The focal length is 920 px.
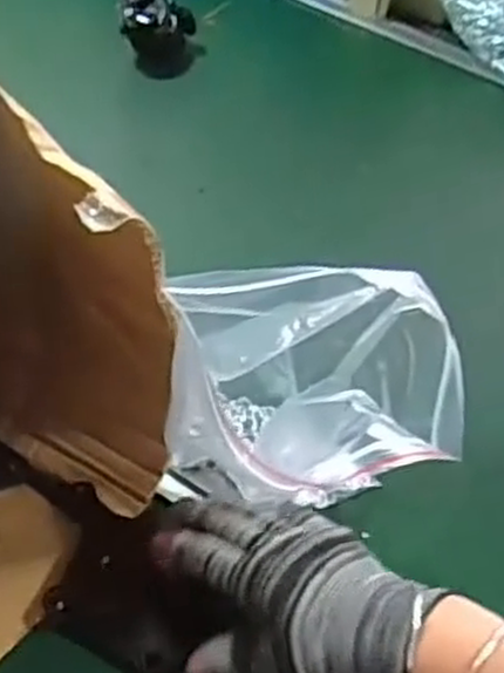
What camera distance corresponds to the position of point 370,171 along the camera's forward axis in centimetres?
91.7

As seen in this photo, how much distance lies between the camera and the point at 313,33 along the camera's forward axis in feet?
3.566

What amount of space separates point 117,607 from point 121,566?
0.027 meters

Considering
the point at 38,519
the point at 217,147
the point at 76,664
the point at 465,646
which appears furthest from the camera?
the point at 217,147

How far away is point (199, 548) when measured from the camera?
1.636 ft

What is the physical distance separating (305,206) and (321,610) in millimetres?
507

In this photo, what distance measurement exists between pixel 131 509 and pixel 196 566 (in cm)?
9.8

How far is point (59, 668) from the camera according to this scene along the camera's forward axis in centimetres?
49.7

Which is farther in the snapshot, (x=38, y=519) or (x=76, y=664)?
(x=38, y=519)

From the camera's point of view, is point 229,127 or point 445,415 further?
point 229,127

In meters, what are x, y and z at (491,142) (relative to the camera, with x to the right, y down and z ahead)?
(0.229, -0.182, 0.937)

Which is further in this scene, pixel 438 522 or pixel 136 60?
pixel 136 60

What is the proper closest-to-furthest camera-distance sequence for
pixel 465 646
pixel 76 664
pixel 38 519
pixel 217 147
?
pixel 465 646
pixel 76 664
pixel 38 519
pixel 217 147

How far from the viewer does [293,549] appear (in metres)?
0.481

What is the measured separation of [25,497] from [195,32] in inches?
24.35

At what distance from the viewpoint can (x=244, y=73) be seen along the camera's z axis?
100.9 centimetres

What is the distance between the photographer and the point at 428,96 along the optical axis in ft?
3.230

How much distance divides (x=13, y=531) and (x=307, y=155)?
514 millimetres

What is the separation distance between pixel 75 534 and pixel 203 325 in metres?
0.154

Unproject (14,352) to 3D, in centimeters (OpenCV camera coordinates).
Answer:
(-16.2, 1.2, 62.5)

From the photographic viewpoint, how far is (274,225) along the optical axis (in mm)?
877

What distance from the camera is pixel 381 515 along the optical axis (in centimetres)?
60.4

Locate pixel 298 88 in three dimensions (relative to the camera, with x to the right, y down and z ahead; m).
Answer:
(0.046, -0.251, 1.001)
